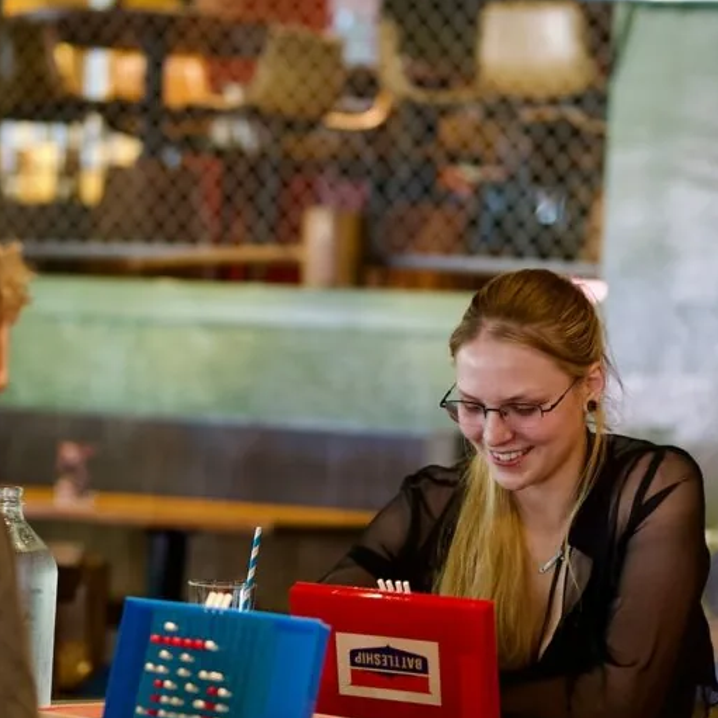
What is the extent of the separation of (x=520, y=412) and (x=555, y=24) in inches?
157

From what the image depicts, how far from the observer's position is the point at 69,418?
731cm

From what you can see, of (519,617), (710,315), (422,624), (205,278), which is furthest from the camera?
(205,278)

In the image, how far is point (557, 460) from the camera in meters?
3.25

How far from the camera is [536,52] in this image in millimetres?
7070

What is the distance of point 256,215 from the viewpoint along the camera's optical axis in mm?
7644

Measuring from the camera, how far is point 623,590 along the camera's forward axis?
3.12 metres

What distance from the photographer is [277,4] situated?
318 inches

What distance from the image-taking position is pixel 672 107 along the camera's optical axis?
651cm

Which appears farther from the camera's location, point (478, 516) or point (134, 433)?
point (134, 433)

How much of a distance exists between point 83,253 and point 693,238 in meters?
2.22

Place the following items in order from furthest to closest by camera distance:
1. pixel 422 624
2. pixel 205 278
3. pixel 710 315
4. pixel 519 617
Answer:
pixel 205 278 → pixel 710 315 → pixel 519 617 → pixel 422 624

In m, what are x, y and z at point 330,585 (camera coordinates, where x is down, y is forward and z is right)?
(0.31, 3.03, -0.04)

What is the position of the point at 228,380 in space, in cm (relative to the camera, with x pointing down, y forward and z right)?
(7, 723, -42)

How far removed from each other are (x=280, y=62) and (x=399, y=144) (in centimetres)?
54

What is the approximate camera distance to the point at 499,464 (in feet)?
10.6

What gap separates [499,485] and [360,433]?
3.72 meters

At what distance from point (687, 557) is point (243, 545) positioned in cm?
367

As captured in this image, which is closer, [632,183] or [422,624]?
[422,624]

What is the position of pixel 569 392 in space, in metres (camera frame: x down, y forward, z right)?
(0.05, 3.23, 0.30)

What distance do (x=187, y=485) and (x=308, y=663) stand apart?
16.7ft

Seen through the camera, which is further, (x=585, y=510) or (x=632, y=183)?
(x=632, y=183)

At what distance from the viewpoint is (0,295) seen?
1.96m
